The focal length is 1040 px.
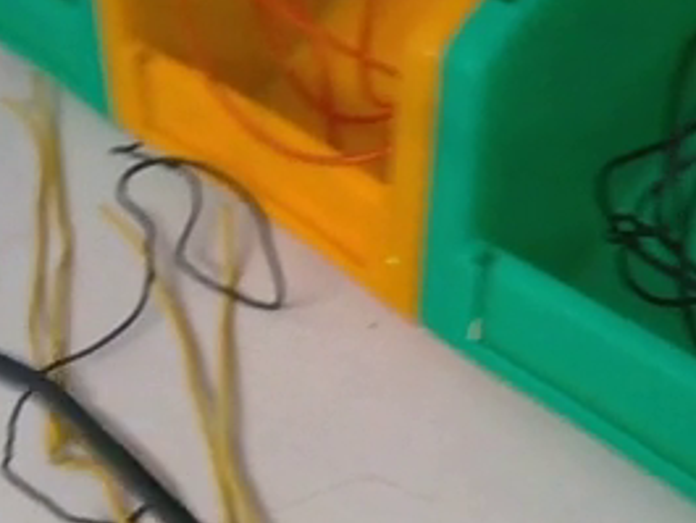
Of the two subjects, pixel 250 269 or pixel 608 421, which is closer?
pixel 608 421

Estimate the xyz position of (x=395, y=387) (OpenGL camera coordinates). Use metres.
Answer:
(0.012, -0.032, -0.260)

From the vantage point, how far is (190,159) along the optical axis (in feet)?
0.846

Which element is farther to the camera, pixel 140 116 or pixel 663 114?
pixel 140 116

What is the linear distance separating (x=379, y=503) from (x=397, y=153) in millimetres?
89

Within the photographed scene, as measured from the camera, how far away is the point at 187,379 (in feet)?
0.961

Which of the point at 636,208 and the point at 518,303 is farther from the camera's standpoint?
the point at 636,208

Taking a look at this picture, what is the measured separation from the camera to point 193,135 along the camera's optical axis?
0.276 m

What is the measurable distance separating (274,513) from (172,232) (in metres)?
0.099

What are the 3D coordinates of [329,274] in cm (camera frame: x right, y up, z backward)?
(-0.4, -0.4, -28.5)

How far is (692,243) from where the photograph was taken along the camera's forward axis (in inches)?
9.16

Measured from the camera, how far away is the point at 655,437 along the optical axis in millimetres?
187

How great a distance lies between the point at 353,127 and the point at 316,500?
0.104m

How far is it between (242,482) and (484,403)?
0.226 feet

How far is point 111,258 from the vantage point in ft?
1.072

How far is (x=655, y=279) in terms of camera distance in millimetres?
233

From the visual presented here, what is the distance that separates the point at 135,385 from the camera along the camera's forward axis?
301 mm
